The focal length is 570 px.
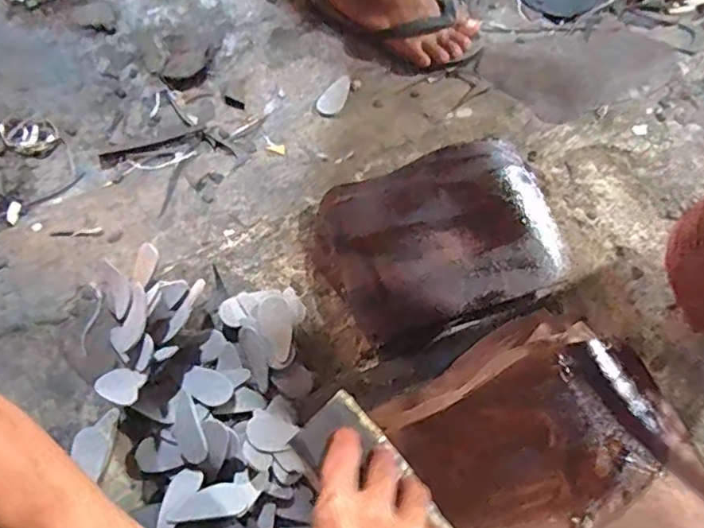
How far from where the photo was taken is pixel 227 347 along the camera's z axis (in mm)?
604

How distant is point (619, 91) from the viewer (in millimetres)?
766

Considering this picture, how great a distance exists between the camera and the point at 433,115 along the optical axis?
758 mm

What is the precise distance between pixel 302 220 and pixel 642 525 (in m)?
0.443

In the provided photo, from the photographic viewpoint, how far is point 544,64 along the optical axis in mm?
808

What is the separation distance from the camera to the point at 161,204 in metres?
0.685

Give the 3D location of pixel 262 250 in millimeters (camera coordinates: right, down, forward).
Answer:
(-103, -16, 657)

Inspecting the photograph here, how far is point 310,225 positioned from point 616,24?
1.900ft

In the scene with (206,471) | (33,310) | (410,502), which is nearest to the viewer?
(410,502)

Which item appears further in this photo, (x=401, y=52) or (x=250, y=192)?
(x=401, y=52)

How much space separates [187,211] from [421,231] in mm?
279

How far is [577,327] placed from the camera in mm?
513

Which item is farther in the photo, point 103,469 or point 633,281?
point 633,281

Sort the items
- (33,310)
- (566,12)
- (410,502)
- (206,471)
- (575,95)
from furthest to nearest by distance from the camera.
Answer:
(566,12)
(575,95)
(33,310)
(206,471)
(410,502)

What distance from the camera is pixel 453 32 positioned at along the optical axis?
79.8 centimetres

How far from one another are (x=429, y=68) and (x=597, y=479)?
1.890 feet

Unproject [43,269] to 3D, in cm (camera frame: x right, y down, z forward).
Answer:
(-34.5, 0.7, 63.1)

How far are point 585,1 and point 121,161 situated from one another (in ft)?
2.380

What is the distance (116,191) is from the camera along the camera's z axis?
70.4 centimetres

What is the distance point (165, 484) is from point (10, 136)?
0.474 m

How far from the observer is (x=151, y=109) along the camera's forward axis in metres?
0.753

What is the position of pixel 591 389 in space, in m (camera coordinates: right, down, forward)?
(0.196, 0.103, 0.468)

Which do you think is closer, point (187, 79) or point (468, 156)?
point (468, 156)
